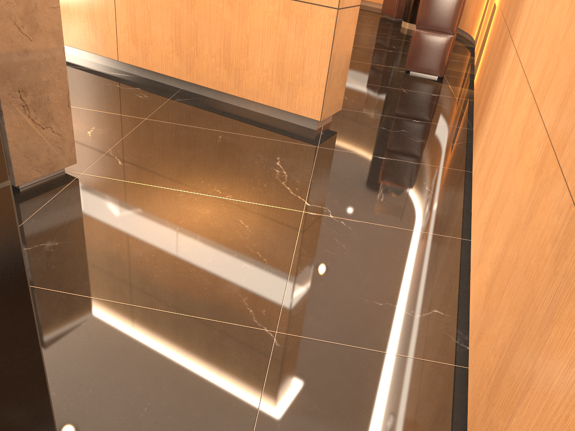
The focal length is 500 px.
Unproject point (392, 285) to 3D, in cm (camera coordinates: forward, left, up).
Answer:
(236, -50, -33)

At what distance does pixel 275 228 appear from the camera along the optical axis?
2678 millimetres

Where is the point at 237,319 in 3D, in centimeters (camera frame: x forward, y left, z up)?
(204, 20, -43)

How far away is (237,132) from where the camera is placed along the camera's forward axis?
3783mm

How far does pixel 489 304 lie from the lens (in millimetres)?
1759

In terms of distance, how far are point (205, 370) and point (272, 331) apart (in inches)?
12.8

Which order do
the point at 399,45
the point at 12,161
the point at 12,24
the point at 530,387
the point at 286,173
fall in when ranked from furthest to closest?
the point at 399,45 > the point at 286,173 > the point at 12,161 > the point at 12,24 > the point at 530,387

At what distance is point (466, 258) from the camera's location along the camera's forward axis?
8.65ft

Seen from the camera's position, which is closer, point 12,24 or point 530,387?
point 530,387

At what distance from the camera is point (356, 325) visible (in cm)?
209

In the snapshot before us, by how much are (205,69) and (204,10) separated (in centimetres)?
47

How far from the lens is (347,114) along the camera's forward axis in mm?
4463

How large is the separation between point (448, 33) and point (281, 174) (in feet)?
11.8

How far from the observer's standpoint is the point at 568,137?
135 centimetres

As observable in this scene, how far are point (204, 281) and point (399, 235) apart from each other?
3.75 feet

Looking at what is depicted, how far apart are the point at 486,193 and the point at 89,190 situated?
213 centimetres

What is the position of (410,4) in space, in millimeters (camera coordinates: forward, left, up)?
(8838, -2188, 3742)

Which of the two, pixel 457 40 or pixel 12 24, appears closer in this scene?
pixel 12 24

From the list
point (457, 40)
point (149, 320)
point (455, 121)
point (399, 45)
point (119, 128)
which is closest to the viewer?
point (149, 320)

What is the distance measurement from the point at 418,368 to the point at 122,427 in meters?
1.09

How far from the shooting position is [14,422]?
1182 mm

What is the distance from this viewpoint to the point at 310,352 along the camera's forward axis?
1.93 metres
